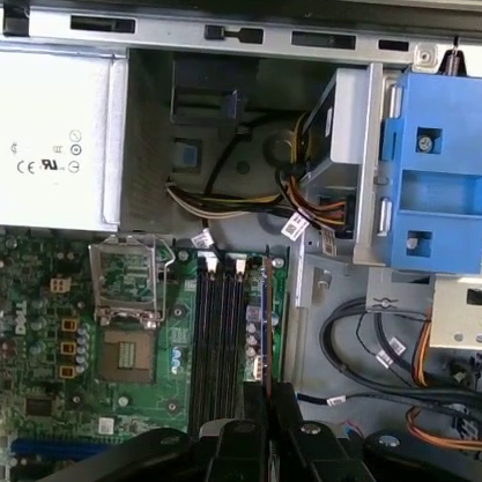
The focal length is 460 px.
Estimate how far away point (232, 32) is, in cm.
18.9
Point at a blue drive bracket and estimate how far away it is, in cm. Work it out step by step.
Location: (438, 142)
Endpoints: (427, 271), (444, 77)
Apparent span = sqrt((444 - 427)^2 + (271 - 77)^2) = 195 px
Physical span ≈ 8.1 cm
Distance = focal length * physical span / apparent span = 460 * 8.1 / 195 = 19.1 cm
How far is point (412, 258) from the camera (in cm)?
19.4
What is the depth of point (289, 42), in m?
0.190
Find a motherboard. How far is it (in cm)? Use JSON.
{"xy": [97, 330], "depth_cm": 35.3}
